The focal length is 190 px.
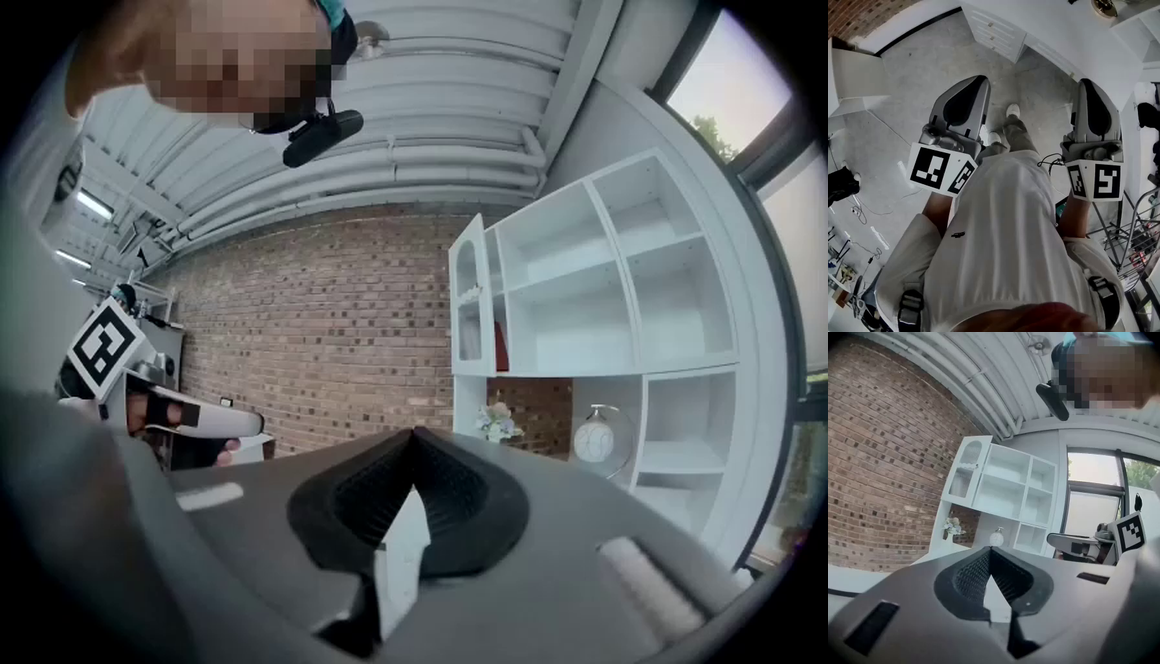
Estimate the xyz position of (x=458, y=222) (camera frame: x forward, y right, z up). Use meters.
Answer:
(1.312, 0.332, 0.792)

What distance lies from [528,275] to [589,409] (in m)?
0.872

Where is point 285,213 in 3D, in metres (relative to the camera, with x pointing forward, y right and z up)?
(1.461, -1.185, 1.081)

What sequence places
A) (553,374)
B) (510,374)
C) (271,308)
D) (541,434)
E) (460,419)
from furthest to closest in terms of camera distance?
(271,308) > (541,434) > (460,419) > (510,374) > (553,374)

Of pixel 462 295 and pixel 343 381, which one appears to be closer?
pixel 462 295

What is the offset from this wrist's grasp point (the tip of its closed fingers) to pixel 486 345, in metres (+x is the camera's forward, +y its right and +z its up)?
(0.591, 0.280, -0.004)

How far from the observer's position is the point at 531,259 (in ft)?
2.750

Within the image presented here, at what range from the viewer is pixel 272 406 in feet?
3.833

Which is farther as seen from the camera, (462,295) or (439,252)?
(439,252)

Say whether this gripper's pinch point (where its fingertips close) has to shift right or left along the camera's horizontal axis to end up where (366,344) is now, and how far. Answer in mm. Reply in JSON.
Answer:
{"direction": "left", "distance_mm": 283}

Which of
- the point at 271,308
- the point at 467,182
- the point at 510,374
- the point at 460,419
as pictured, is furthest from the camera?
the point at 271,308

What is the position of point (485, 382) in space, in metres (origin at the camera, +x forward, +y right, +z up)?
(0.995, 0.388, -0.284)

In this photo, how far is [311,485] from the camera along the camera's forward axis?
0.151 ft

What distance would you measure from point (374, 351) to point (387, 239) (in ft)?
2.634

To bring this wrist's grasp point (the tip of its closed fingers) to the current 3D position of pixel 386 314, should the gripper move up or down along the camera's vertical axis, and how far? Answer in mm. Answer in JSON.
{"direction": "up", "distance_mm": 153}

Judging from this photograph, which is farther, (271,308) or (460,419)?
(271,308)

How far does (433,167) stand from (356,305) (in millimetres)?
1045

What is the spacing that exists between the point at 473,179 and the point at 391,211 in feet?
2.139

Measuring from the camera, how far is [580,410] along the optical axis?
94.6cm

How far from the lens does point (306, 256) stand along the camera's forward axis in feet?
4.485

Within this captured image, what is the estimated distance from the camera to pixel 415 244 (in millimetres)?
1300

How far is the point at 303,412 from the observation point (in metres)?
1.145

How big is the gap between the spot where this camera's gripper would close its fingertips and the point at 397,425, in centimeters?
111.0

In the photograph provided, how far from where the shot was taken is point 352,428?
43.49 inches

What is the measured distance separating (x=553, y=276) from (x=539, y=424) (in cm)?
95.1

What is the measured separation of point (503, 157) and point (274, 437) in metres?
2.381

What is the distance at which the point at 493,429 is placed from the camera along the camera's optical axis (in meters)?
0.791
